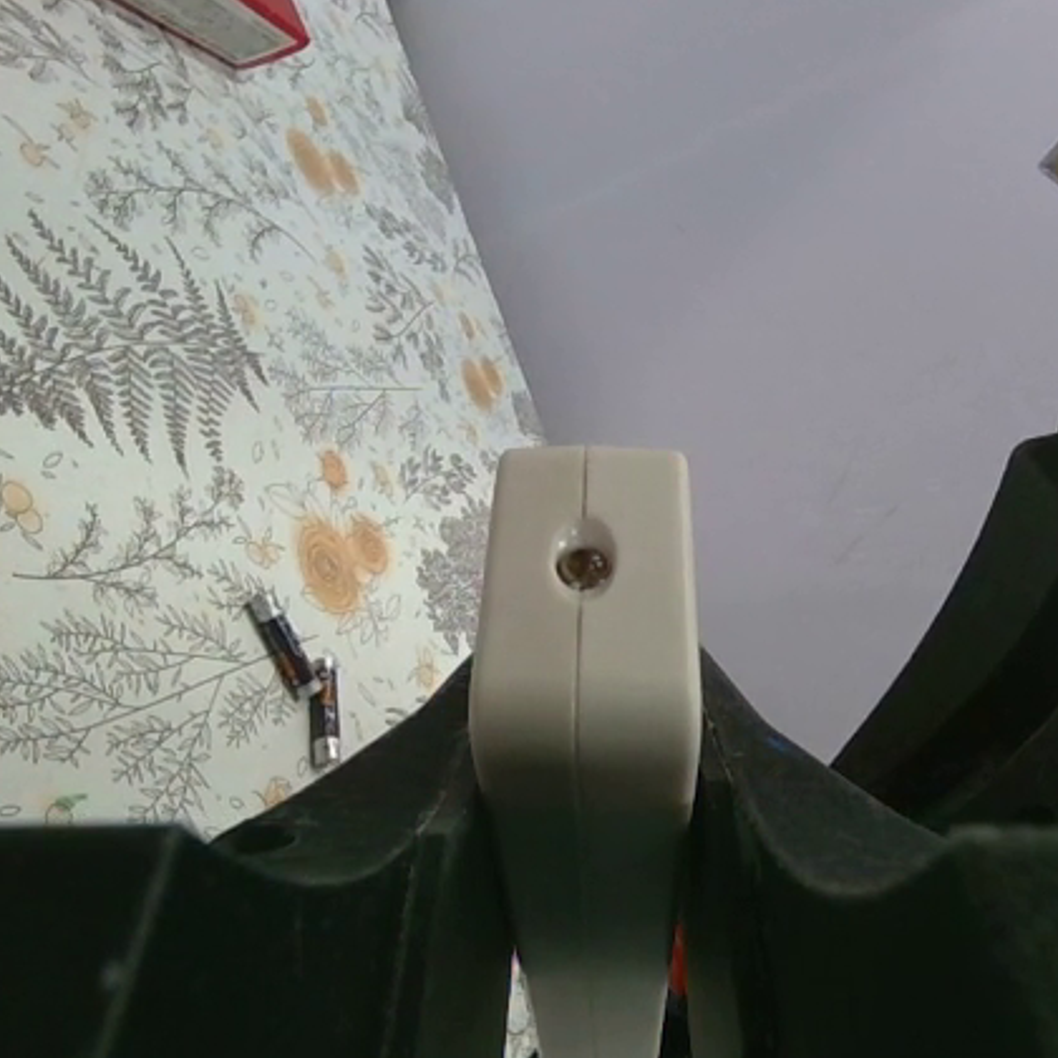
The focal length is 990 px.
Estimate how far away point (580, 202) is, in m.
0.823
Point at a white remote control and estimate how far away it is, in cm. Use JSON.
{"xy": [585, 683], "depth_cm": 8.6}
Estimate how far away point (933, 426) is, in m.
0.758
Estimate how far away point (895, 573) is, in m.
0.772
